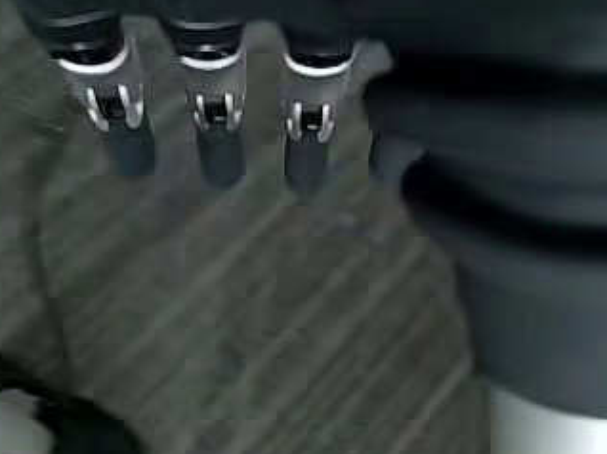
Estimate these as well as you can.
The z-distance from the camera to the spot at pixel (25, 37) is 63 cm.
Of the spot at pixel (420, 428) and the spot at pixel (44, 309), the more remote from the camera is the spot at pixel (420, 428).
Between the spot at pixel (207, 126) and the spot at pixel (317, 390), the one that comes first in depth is the spot at pixel (207, 126).
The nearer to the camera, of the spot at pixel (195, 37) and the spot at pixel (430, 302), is the spot at pixel (195, 37).
